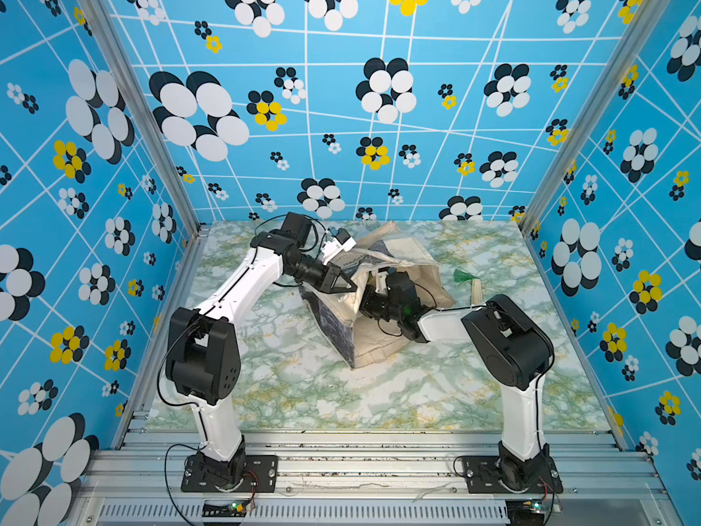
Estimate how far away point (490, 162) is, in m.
1.067
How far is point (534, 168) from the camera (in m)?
1.074
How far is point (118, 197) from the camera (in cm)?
86.4
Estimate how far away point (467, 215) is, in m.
1.232
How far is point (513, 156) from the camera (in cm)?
105.2
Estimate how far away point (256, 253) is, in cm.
62.0
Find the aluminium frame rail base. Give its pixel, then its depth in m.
(324, 477), 0.763 m
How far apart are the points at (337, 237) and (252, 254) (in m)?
0.216
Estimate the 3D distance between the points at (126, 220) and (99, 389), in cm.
41.2
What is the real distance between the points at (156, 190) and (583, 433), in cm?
130.1
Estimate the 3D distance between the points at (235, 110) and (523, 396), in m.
0.936
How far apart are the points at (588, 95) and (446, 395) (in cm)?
85.7
